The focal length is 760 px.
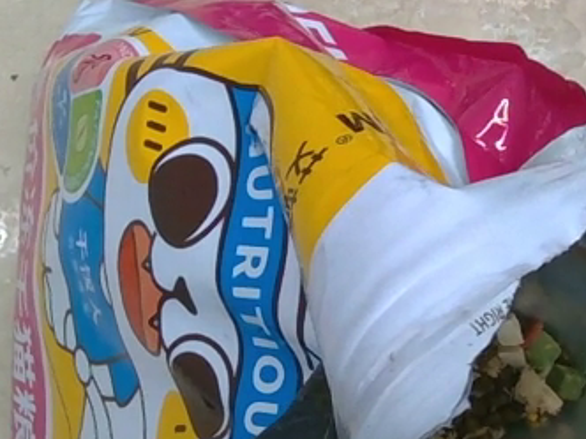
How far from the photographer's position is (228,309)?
0.166m

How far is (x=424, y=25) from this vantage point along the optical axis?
43.4cm

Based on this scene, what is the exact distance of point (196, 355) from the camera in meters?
0.176

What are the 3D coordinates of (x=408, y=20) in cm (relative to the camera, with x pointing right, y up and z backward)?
(6.7, 11.4, -43.3)

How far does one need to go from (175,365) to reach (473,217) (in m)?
0.098

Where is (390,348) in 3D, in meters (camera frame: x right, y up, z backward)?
(0.013, -0.017, -0.101)

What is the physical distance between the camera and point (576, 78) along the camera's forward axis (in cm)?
44.4

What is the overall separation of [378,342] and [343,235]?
0.065 feet

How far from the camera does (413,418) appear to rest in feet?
0.311

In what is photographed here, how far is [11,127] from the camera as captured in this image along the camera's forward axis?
15.82 inches

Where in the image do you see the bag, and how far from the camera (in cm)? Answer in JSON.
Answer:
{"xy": [223, 258], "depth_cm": 16.7}

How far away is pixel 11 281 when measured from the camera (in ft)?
1.300

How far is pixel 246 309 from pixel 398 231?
0.196 ft

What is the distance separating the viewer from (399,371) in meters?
0.099
